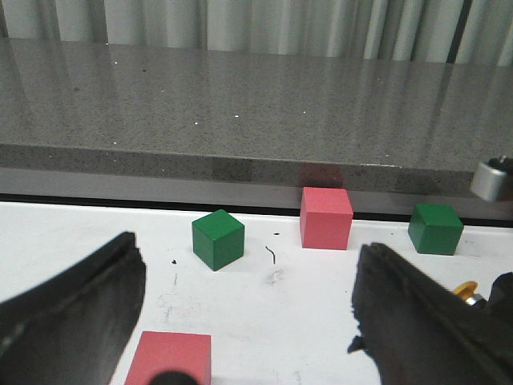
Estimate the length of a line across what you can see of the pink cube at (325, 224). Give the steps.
Actual size ~ 8.0 cm
Edge pixels: (324, 248), (328, 188)
Apparent size = sqrt((328 - 324)**2 + (248 - 188)**2) = 60 px
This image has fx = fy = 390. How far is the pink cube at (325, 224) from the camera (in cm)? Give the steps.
Distance = focal length * actual size / apparent size = 390 * 8.0 / 60 = 52.0 cm
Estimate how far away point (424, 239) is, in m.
0.516
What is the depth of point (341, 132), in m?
0.636
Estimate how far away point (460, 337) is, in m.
0.072
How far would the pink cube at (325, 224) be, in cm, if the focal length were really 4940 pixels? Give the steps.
Distance = focal length * actual size / apparent size = 4940 * 8.0 / 60 = 658.7 cm
